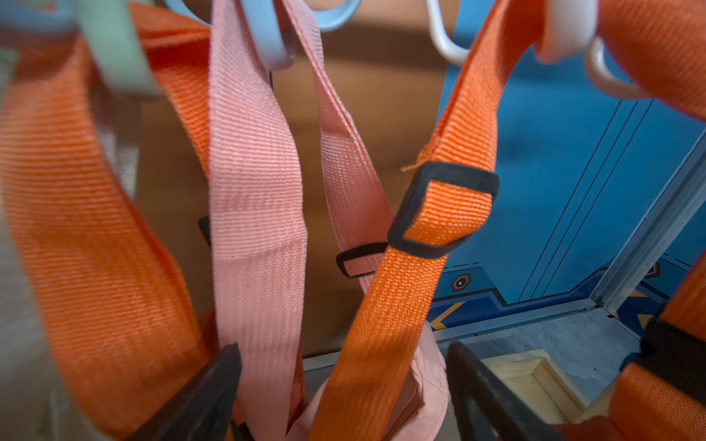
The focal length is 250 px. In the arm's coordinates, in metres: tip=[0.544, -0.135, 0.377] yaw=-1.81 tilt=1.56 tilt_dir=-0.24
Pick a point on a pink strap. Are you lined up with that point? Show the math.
Pink strap: pixel (255, 198)
Spot straight below the gripper: (345, 356)
Offset right in the picture ≈ -0.036 m
Offset up in the picture ≈ 0.021 m
Picture right, in the arm's axes = (cos(yaw), sin(yaw)) = (cos(-1.81), sin(-1.81)) = (-0.237, -0.972)
Picture up, in the arm's axes = (-sin(yaw), cos(yaw)) = (0.972, -0.237)
Move = offset right * picture right + offset up * picture up = -0.036 * (-0.237, -0.972) + 0.021 * (0.972, -0.237) = (0.029, 0.030) m
Target = tip + move = (0.544, -0.135) + (0.029, 0.030) = (0.573, -0.105) m
Distance to move = sqrt(0.029^2 + 0.030^2) = 0.042 m
Lined up (within 0.02 m)? 0.042 >= 0.02, so no
